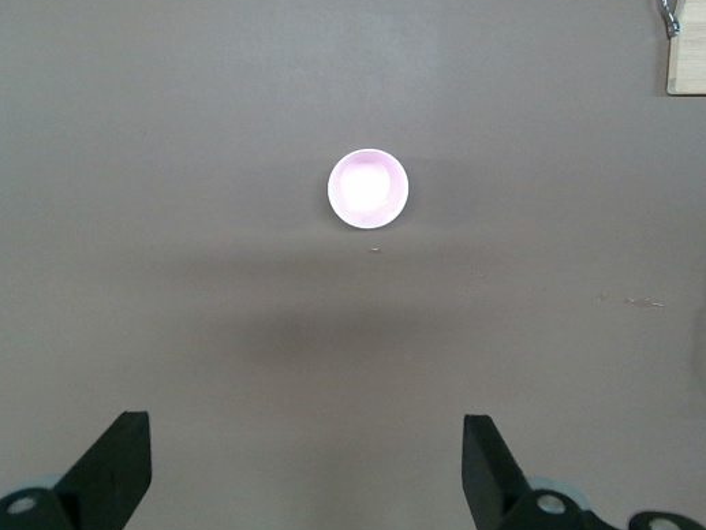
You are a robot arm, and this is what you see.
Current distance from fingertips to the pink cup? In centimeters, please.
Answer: 42.7 cm
